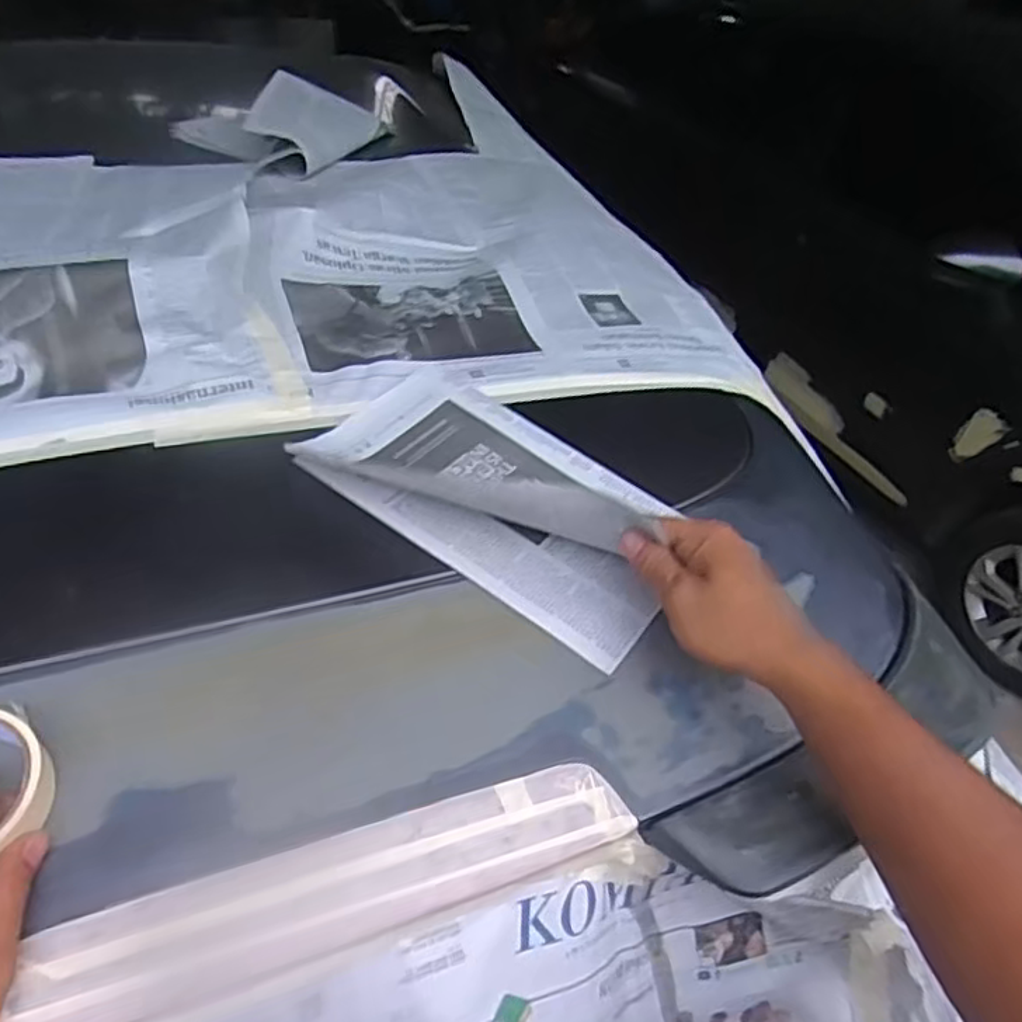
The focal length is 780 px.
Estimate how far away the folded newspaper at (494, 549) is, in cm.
60.2
